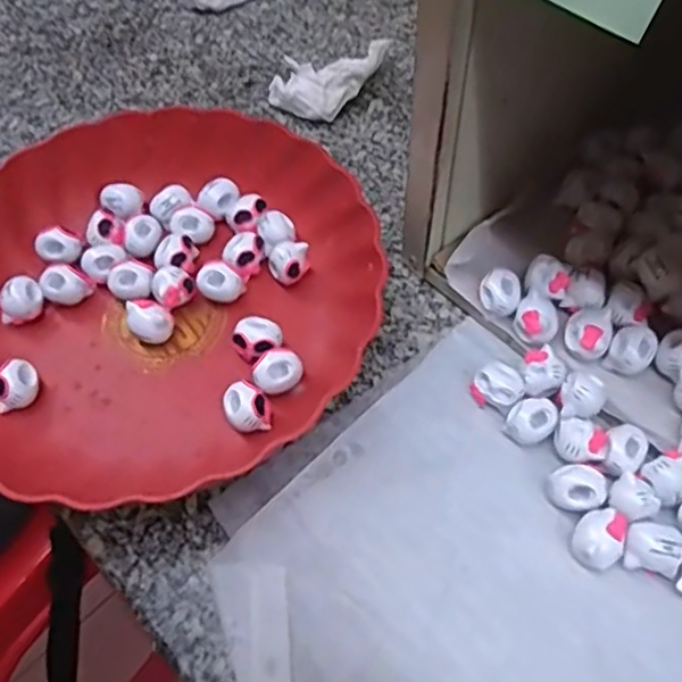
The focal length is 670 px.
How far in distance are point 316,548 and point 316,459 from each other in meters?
0.042

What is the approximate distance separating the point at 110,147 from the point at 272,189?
105 mm

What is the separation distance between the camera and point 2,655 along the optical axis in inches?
23.12

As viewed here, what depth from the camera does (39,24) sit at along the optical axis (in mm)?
566

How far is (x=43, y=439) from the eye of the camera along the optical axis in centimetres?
34.4

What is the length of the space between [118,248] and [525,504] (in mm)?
269

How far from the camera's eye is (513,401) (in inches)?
13.19

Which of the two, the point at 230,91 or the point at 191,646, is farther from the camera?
the point at 230,91

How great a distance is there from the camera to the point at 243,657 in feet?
0.942

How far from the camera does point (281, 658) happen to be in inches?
11.19

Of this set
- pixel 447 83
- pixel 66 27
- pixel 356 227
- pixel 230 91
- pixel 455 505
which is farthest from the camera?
pixel 66 27

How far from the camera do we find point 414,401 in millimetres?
347

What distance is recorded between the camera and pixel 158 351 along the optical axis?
37.6 cm

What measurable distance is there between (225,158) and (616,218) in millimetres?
233

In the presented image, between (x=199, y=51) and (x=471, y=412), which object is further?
(x=199, y=51)

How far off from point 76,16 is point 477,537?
1.740 feet

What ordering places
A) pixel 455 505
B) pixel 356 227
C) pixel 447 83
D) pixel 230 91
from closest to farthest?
pixel 447 83, pixel 455 505, pixel 356 227, pixel 230 91

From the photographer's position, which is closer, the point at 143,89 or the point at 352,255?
the point at 352,255

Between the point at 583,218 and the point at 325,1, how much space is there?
31.8 cm

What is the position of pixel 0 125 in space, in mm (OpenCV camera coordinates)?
(-251, -159, 495)

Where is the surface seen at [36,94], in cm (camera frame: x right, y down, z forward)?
(-23.2, -18.8, 51.3)

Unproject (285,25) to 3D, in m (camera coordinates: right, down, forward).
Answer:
(-0.044, -0.255, 0.543)

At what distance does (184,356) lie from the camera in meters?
0.374
